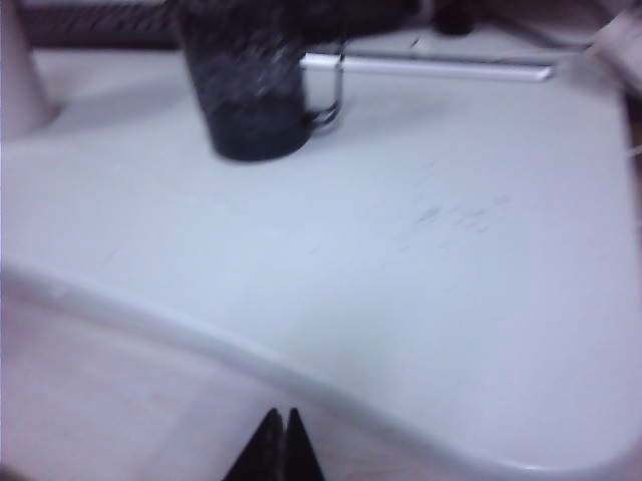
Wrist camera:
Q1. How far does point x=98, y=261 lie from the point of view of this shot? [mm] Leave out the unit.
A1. 238

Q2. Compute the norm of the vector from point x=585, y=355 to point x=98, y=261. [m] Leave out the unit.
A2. 0.227

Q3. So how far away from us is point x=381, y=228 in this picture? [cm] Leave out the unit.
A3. 23.5

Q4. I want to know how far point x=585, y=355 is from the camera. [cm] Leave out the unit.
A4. 17.0

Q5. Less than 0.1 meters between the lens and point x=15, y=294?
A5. No

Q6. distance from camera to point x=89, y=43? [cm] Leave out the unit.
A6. 53.0

